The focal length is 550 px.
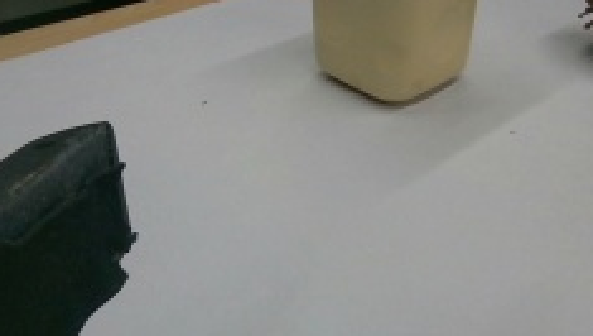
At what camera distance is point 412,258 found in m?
0.23

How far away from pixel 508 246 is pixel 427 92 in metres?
0.14

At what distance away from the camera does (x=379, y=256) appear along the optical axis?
0.23 m

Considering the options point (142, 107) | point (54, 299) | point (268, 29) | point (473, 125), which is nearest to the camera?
point (54, 299)

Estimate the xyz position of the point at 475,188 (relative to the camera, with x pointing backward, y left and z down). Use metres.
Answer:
(-0.267, -0.090, 0.010)

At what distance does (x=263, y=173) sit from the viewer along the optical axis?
0.28m

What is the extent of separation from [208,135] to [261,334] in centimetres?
14.3

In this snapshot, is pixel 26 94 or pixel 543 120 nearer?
pixel 543 120

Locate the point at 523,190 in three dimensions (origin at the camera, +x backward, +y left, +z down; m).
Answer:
(-0.264, -0.114, 0.011)

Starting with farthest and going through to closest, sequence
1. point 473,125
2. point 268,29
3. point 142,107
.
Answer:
1. point 268,29
2. point 142,107
3. point 473,125

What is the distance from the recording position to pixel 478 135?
1.005ft

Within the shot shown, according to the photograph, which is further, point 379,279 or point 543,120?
point 543,120

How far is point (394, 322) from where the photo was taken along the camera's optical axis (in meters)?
0.20

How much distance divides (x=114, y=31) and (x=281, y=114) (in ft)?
0.62

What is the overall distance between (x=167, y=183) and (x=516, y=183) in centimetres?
17.6

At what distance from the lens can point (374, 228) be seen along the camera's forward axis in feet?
0.81

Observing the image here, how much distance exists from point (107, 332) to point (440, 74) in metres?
0.23

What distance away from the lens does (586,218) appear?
0.24 m

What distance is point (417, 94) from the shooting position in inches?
12.92

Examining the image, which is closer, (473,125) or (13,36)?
(473,125)

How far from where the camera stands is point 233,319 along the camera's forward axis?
8.28 inches

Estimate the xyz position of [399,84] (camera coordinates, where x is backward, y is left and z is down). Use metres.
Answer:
(-0.319, -0.062, -0.049)

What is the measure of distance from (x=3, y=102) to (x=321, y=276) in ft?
0.80
